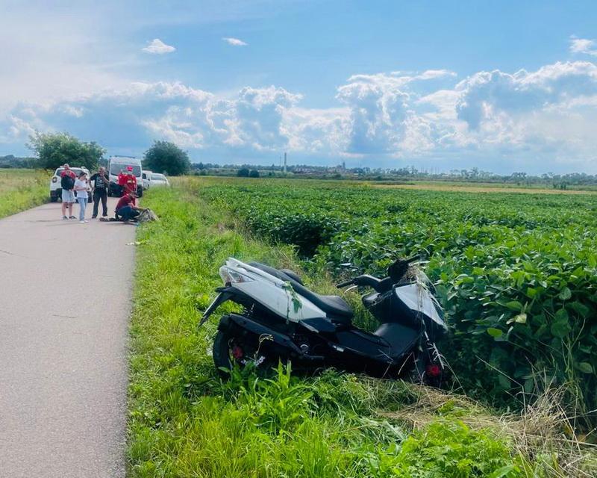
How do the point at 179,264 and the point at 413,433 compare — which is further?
the point at 179,264

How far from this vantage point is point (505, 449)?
10.6 ft

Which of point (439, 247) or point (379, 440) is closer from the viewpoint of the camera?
point (379, 440)

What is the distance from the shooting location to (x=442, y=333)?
4859 mm

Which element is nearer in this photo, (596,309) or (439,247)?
(596,309)

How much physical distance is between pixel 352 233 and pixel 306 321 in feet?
18.1

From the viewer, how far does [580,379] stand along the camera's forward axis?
439 cm

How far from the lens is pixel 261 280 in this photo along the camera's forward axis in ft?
15.0

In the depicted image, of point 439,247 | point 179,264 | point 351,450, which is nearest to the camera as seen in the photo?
point 351,450

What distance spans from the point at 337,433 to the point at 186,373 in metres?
1.73

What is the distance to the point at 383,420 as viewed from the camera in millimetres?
3869

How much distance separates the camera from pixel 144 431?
3.75m

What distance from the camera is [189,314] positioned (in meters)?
6.43

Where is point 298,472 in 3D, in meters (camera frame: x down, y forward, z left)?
(1.31, 3.04, 0.00)

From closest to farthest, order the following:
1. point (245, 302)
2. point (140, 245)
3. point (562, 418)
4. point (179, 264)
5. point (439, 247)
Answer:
point (562, 418) → point (245, 302) → point (439, 247) → point (179, 264) → point (140, 245)

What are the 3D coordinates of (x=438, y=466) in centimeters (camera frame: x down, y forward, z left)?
(127, 303, -78)

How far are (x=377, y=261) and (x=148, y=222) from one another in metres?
12.0

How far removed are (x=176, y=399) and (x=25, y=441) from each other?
1.07 meters

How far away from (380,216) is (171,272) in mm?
5824

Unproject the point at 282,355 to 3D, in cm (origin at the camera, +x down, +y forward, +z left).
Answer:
(97, 452, 13)

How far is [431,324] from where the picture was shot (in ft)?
15.8

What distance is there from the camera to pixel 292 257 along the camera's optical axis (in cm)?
1080

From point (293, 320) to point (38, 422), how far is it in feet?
6.78
